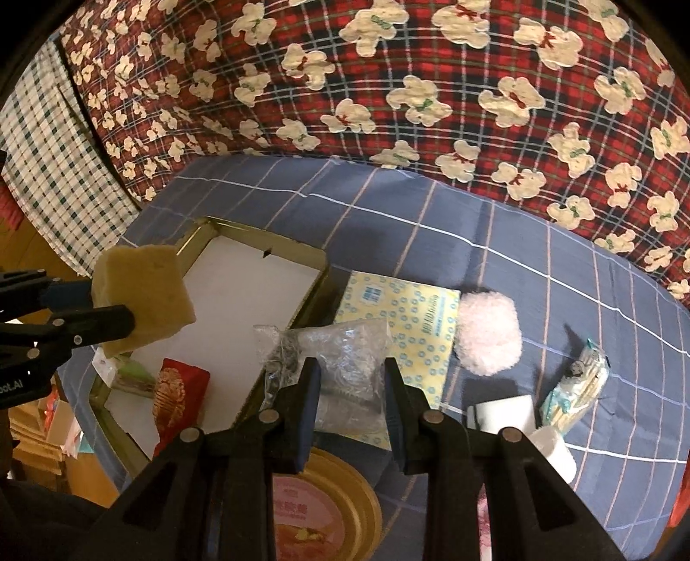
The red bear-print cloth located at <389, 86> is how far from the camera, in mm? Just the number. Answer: 237
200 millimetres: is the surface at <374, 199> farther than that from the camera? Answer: Yes
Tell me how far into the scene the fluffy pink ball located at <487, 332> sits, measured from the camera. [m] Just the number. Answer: 0.195
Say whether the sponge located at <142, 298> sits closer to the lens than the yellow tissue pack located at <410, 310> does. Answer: Yes
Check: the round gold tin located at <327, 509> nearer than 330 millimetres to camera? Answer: Yes
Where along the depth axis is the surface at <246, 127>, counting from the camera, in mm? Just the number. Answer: 374
